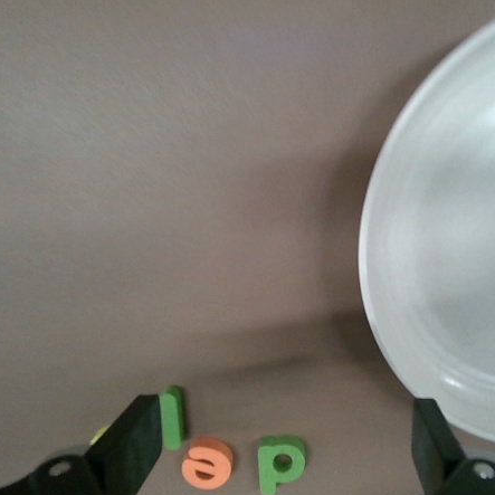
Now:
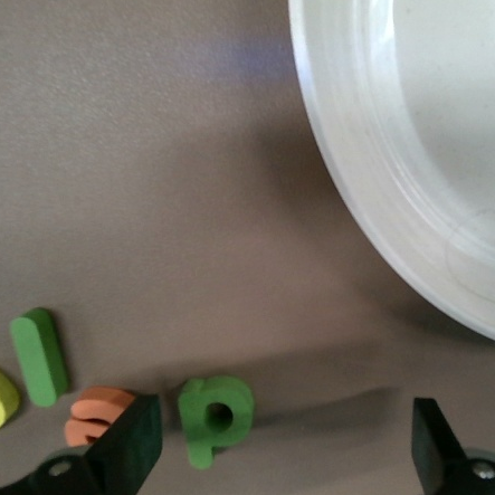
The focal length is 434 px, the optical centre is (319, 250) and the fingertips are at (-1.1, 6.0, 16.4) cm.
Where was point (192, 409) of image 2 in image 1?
[266, 457]
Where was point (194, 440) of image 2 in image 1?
[265, 478]
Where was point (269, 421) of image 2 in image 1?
[314, 466]
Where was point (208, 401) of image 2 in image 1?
[277, 453]
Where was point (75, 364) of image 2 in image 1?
[191, 422]
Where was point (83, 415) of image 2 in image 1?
[195, 456]
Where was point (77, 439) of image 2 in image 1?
[189, 472]
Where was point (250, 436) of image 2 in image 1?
[303, 475]
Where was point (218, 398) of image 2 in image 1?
[283, 450]
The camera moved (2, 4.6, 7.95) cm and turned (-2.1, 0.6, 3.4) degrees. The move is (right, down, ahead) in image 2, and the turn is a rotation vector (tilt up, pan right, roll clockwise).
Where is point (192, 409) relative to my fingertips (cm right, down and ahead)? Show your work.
Match in image 1: (266, 457)
Lens distortion: small
With the camera's turn undone = (266, 457) rotated by (2.1, -0.6, -3.4) degrees = (274, 441)
Disparity in x = 274 − 192 = 82 px
Pixels from centre = 274 − 319 = -45 px
Depth = (focal length × move right − pixels from centre × move ahead) ÷ disparity = (434 × 2 − (-45) × 7.95) ÷ 82 = (868 − (-357.75)) ÷ 82 = 1225.75 ÷ 82 = 14.9 cm
Right of the camera = (x − centre x) × depth ÷ focal length = (192 − 319) × 14.9 ÷ 434 = -4.4 cm
Down from the camera = (y − centre y) × depth ÷ focal length = (409 − 250) × 14.9 ÷ 434 = 5.5 cm
Offset = (right, down, depth) − fingertips = (-4.4, 5.5, 14.9) − (-1.1, 6.0, 16.4) = (-3.3, -0.5, -1.5) cm
Would closing now pinch that exact spot? maybe
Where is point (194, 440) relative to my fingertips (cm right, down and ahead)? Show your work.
Match in image 1: (265, 478)
Lens distortion: small
With the camera's turn undone = (265, 478) rotated by (2.1, -0.6, -3.4) degrees = (274, 461)
Disparity in x = 274 − 194 = 80 px
Pixels from centre = 274 − 319 = -45 px
Depth = (focal length × move right − pixels from centre × move ahead) ÷ disparity = (434 × 2 − (-45) × 7.95) ÷ 80 = (868 − (-357.75)) ÷ 80 = 1225.75 ÷ 80 = 15.3 cm
Right of the camera = (x − centre x) × depth ÷ focal length = (194 − 319) × 15.3 ÷ 434 = -4.4 cm
Down from the camera = (y − centre y) × depth ÷ focal length = (440 − 250) × 15.3 ÷ 434 = 6.7 cm
Offset = (right, down, depth) − fingertips = (-4.4, 6.7, 15.3) − (-1.1, 6.0, 16.4) = (-3.3, 0.7, -1.1) cm
Would closing now pinch that exact spot? maybe
